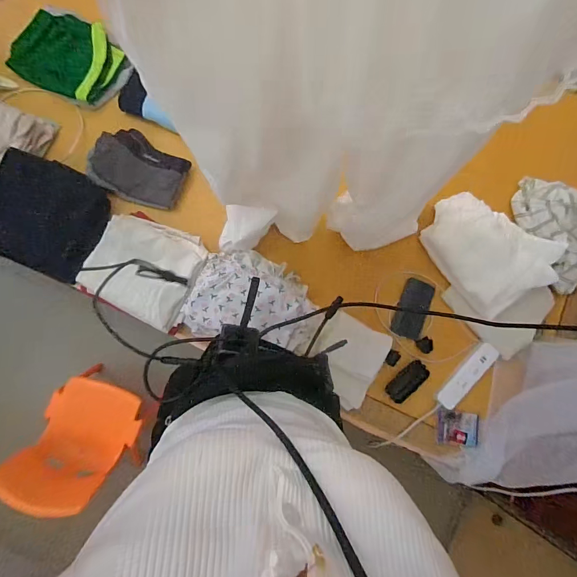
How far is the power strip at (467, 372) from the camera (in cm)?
87.6
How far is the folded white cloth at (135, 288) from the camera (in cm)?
83.6
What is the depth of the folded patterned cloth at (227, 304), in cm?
81.3
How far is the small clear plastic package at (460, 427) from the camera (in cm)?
87.1
